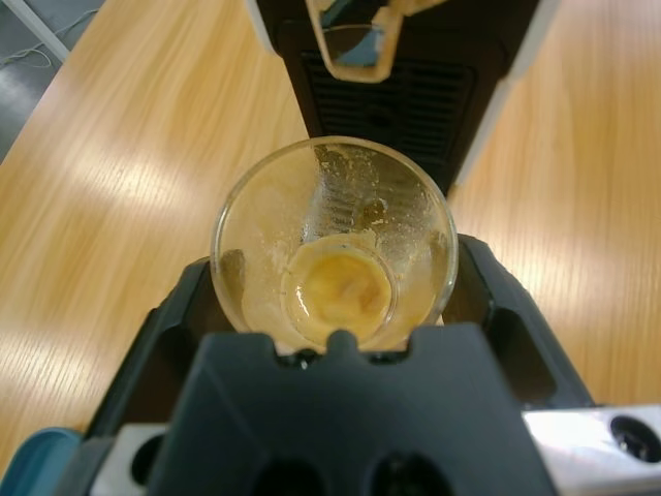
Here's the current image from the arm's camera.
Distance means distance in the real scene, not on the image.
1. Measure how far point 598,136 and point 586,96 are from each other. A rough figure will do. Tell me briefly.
Somewhere around 4cm.
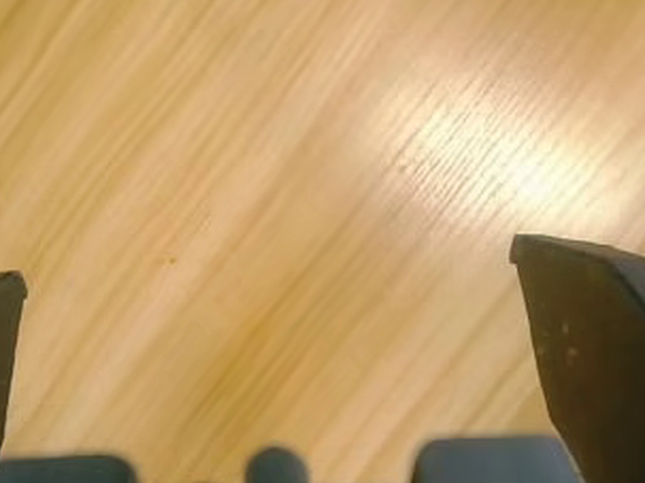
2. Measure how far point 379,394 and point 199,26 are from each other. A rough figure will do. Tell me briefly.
Somewhere around 15cm.
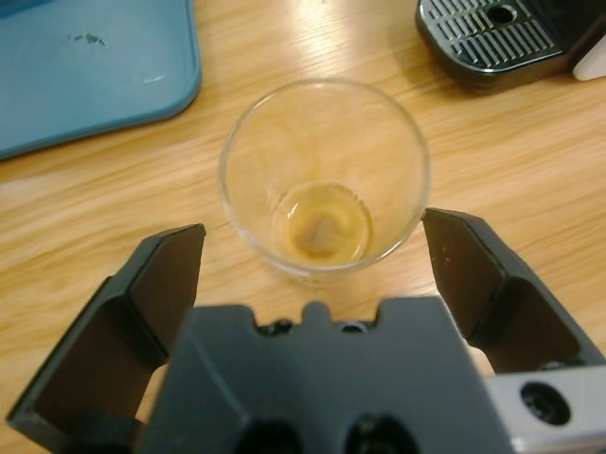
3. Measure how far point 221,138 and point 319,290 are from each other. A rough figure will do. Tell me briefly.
Somewhere around 12cm.
